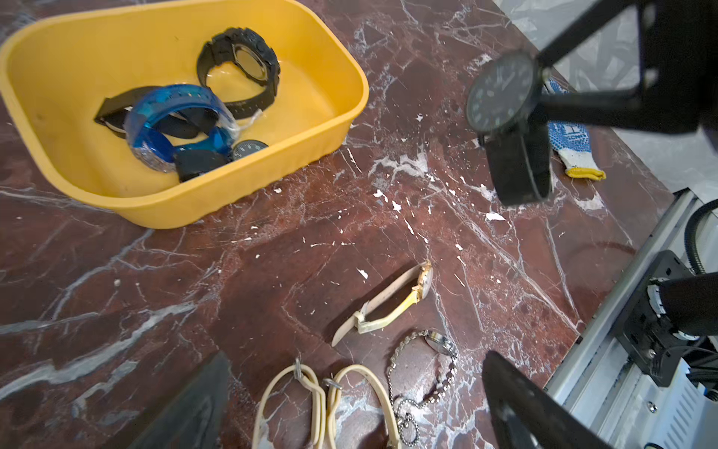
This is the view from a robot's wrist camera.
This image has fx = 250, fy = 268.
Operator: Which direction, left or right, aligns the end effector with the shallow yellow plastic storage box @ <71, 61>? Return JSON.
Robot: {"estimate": "left"}
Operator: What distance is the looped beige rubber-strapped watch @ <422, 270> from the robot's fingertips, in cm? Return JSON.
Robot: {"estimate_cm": 14.8}
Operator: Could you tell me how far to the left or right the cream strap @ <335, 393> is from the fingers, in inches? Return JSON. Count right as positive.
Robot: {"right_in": -0.6}
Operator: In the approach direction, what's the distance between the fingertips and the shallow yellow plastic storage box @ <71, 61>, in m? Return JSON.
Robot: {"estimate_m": 0.166}
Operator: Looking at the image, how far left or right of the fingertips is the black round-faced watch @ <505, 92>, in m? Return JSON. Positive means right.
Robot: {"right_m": 0.077}
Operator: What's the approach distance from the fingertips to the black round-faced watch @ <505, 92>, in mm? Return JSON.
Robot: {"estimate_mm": 84}
